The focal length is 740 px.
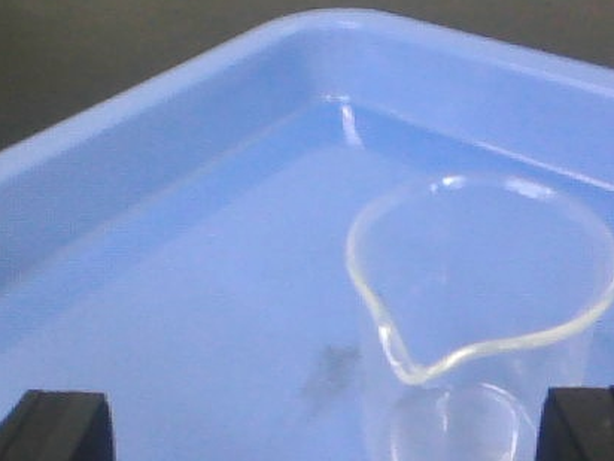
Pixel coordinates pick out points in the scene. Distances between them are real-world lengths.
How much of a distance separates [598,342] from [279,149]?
13.5 cm

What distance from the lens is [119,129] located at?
0.238 meters

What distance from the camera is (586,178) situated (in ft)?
0.785

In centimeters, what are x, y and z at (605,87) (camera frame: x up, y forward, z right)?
(4.5, 23.2, 9.4)

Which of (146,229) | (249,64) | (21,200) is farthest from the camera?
(249,64)

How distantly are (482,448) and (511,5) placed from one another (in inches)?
11.03

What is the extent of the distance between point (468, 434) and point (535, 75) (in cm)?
12.7

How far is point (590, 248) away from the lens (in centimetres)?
16.8

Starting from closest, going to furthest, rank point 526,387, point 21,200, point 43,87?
point 526,387, point 21,200, point 43,87

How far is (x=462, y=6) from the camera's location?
38.9 centimetres

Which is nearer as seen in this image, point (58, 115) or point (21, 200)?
point (21, 200)

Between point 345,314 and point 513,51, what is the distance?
11.4cm

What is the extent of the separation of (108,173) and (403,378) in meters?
0.115

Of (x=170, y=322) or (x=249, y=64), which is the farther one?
(x=249, y=64)

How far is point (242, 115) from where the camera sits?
0.891 feet

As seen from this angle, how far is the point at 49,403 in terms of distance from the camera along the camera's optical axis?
0.331 ft

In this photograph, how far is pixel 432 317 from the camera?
20.6 cm

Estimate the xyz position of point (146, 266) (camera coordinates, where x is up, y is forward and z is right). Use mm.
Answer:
(-11, 233, -50)

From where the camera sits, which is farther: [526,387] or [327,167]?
[327,167]

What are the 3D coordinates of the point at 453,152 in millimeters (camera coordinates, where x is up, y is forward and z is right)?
(28, 265, 53)

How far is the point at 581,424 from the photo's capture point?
3.81 inches

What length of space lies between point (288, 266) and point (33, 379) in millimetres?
79

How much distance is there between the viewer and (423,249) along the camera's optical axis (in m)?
0.196
